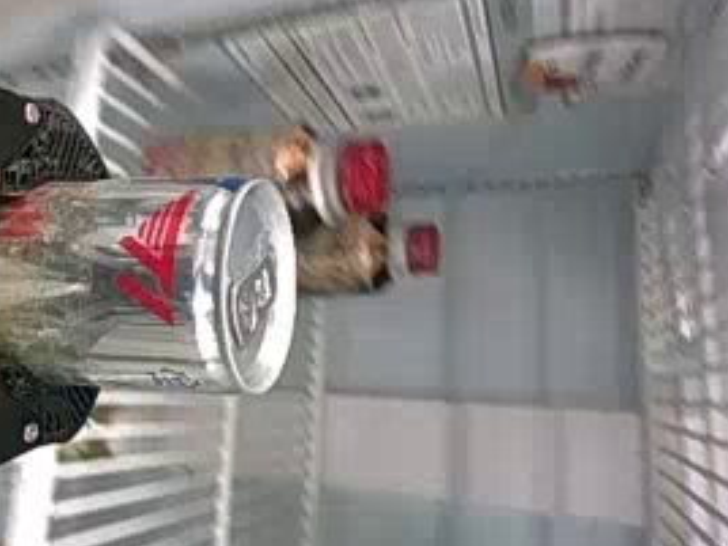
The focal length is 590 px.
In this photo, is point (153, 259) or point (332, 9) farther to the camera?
point (332, 9)

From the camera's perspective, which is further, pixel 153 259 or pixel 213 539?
pixel 213 539

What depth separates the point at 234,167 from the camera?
279 millimetres

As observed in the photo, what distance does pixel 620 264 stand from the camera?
527 mm

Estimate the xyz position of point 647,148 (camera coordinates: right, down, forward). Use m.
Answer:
(0.204, -0.091, 0.455)

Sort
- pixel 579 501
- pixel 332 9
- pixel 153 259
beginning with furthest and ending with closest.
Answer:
pixel 579 501 > pixel 332 9 > pixel 153 259

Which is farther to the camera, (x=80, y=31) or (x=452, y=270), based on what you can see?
(x=452, y=270)

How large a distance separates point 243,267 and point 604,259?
45.9 centimetres

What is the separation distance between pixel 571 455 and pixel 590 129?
254mm

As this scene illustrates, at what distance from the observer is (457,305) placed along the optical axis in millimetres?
562

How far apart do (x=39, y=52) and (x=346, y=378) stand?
382 mm

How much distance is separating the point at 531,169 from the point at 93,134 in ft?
1.147

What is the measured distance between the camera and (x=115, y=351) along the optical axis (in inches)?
5.02

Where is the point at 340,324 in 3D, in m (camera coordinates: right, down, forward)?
(-0.025, 0.051, 0.589)

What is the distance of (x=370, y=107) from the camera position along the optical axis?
0.398m

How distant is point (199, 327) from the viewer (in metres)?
0.125

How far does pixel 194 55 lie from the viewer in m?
0.333

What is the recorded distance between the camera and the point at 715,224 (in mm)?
319

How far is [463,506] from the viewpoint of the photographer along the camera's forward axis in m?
0.528

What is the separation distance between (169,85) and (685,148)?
12.02 inches

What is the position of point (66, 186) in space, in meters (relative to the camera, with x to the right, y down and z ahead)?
(-0.074, -0.022, 0.139)

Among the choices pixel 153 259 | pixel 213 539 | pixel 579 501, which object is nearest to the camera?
pixel 153 259

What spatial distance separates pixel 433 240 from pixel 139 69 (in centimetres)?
22.2
